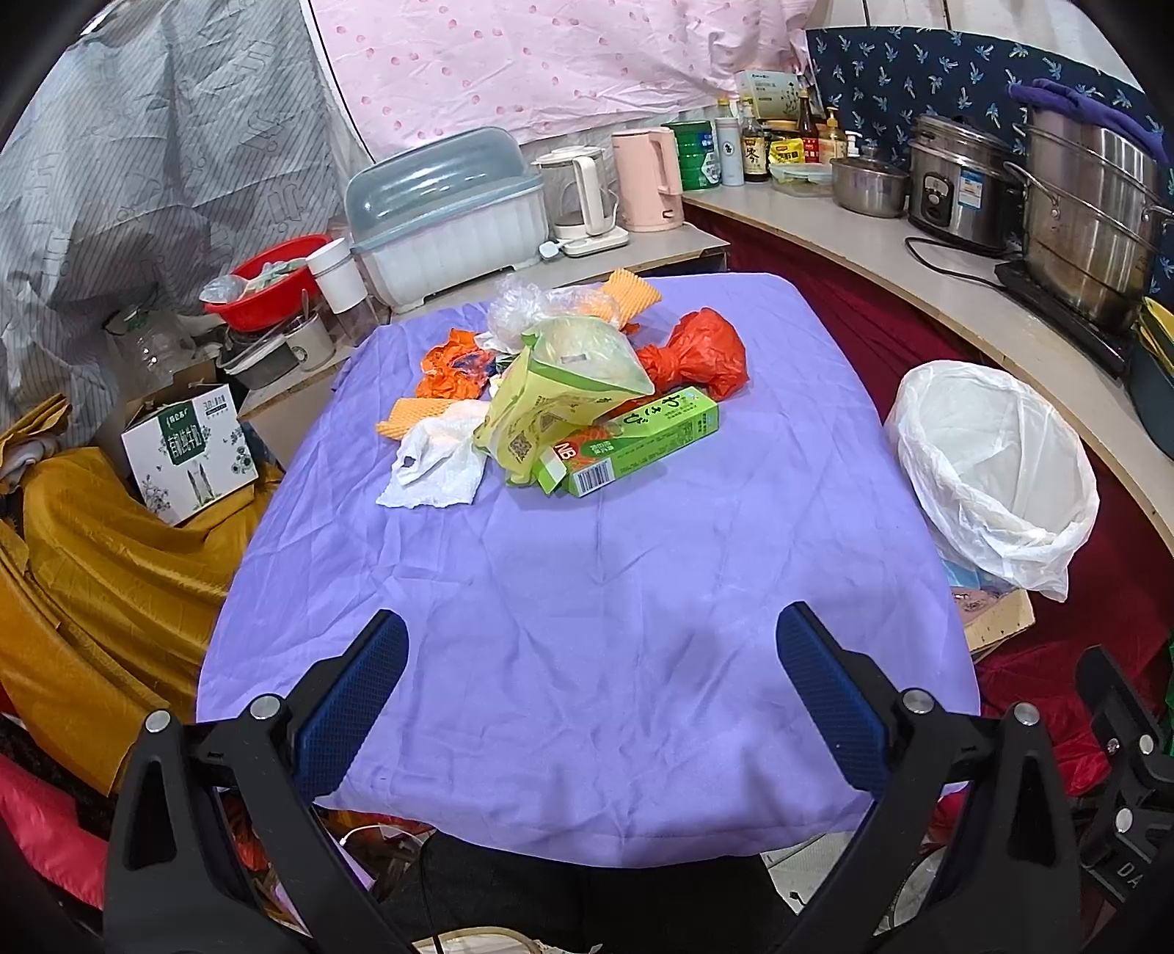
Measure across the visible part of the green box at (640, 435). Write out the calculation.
Real size ≈ 16.9 cm
Endpoints: (539, 484), (714, 401)
Apparent size = sqrt((714 - 539)^2 + (484 - 401)^2) = 194 px
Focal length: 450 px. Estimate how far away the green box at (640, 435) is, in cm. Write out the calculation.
Depth = focal length * real size / apparent size = 450 * 16.9 / 194 = 39.2 cm
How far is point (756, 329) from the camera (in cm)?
51.5
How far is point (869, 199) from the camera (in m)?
0.682
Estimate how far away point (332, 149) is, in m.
0.665
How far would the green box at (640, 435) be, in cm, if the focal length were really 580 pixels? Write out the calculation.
Depth = focal length * real size / apparent size = 580 * 16.9 / 194 = 50.5 cm
